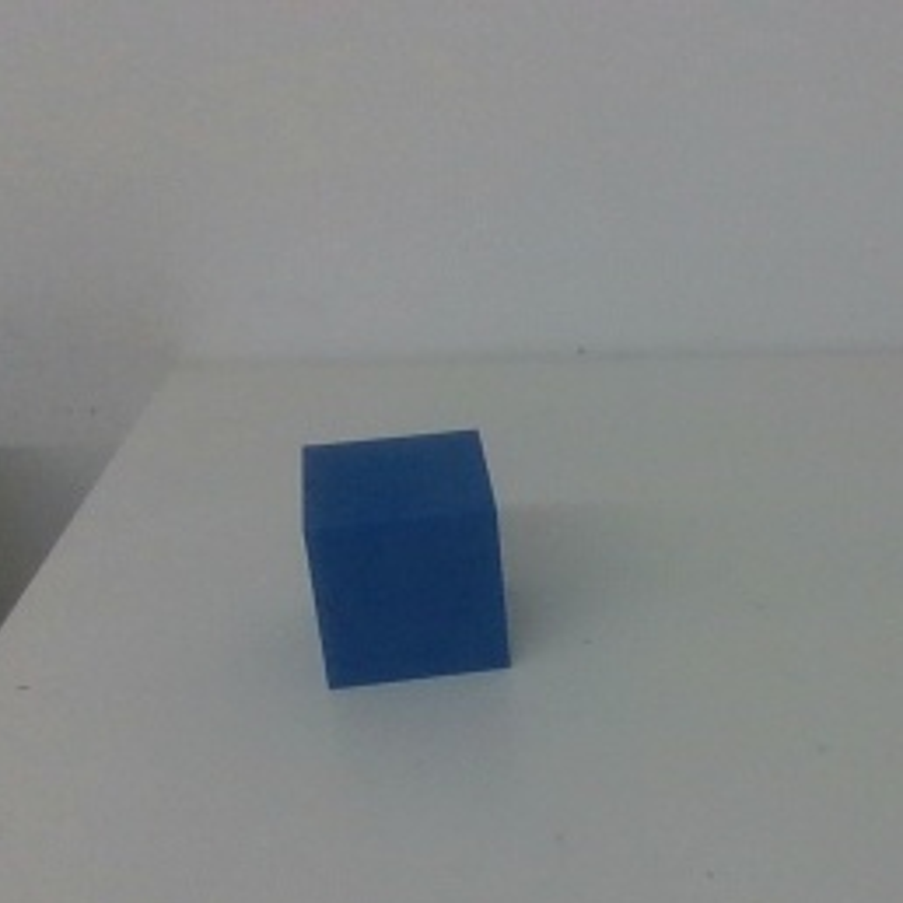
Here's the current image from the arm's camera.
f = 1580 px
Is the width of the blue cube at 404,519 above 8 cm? no
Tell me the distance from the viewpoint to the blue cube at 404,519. 0.42 m
